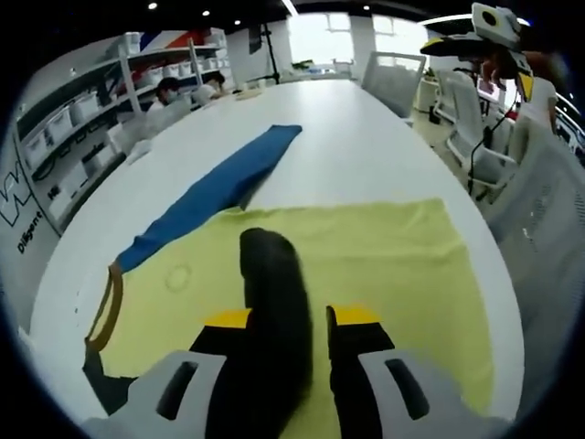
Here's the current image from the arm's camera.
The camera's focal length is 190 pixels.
Q1. distance from camera to point (x=247, y=270)? Give it in centimetres.
A1. Roughly 14.3 cm

Q2. Distance of point (x=167, y=327) relative to point (x=286, y=94)? Give it in centimetres.
A2. Roughly 102.5 cm

Q3. Any idea how far point (x=247, y=270) is from point (x=409, y=195)? Give it in centimetres.
A3. Roughly 20.2 cm

Q4. Find the distance between point (x=286, y=94) and the camera. Give it in centimetres.
A4. Roughly 84.4 cm

